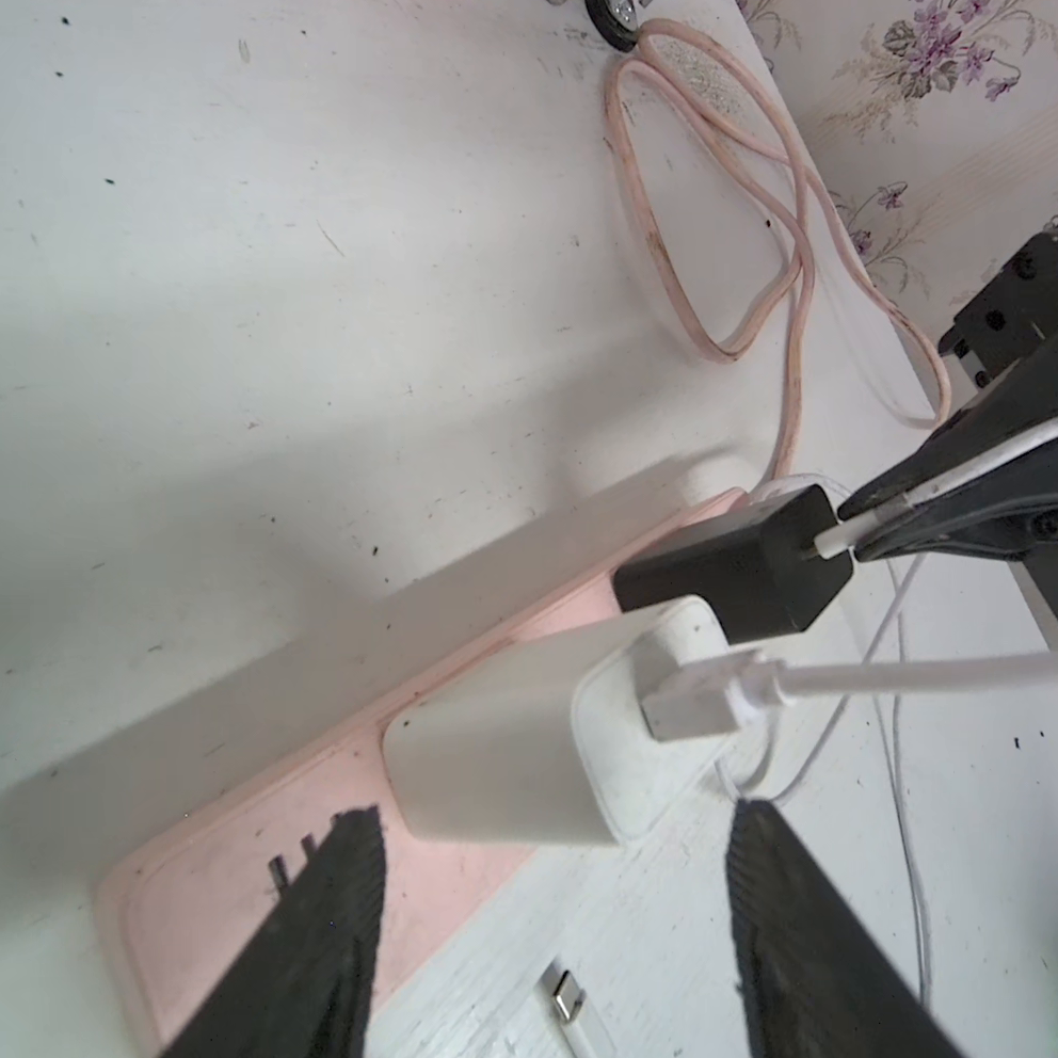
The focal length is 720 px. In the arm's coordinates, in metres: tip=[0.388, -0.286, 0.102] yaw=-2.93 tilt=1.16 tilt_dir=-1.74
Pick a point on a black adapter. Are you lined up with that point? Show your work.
Black adapter: at (742, 560)
Where the gripper would land if lowered straight down: (287, 862)
Gap right in the image ~ 0.076 m
Gap up in the image ~ 0.061 m
Image right, in the arm's axes = (cos(yaw), sin(yaw)) = (cos(-2.93), sin(-2.93)) = (-0.978, -0.210)
Image up, in the arm's axes = (-sin(yaw), cos(yaw)) = (0.210, -0.978)
Move = gap right * image right + gap up * image up = 0.076 * (-0.978, -0.210) + 0.061 * (0.210, -0.978) = (-0.062, -0.076) m
New position = tip + move = (0.388, -0.286) + (-0.062, -0.076) = (0.326, -0.362) m
Distance to move = sqrt((-0.062)**2 + (-0.076)**2) = 0.098 m
Lined up (within 0.02 m)? 0.098 >= 0.02, so no
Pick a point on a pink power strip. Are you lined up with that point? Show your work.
Pink power strip: at (181, 902)
Where the gripper would land if lowered straight down: (287, 862)
Gap right in the image ~ -0.028 m
Gap up in the image ~ -0.006 m
Image right, in the arm's axes = (cos(yaw), sin(yaw)) = (cos(-2.93), sin(-2.93)) = (-0.978, -0.210)
Image up, in the arm's axes = (-sin(yaw), cos(yaw)) = (0.210, -0.978)
Move = gap right * image right + gap up * image up = -0.028 * (-0.978, -0.210) + (-0.006) * (0.210, -0.978) = (0.026, 0.012) m
New position = tip + move = (0.388, -0.286) + (0.026, 0.012) = (0.414, -0.274) m
Distance to move = sqrt(0.026**2 + 0.012**2) = 0.029 m
Lined up (within 0.02 m)? 0.029 >= 0.02, so no
